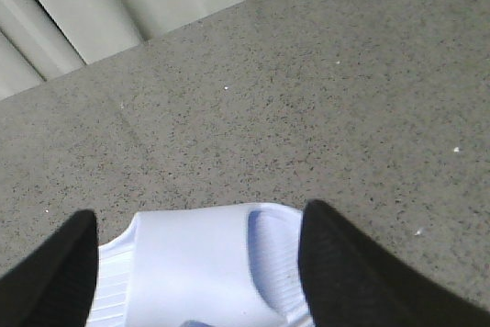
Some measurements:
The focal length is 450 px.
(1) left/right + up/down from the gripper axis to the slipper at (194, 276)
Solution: You'd move 0.002 m left and 0.116 m down.
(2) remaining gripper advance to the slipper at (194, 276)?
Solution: The slipper at (194, 276): 0.123 m.
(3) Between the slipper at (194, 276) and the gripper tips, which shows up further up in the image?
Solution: In the image, the gripper tips appear further up.
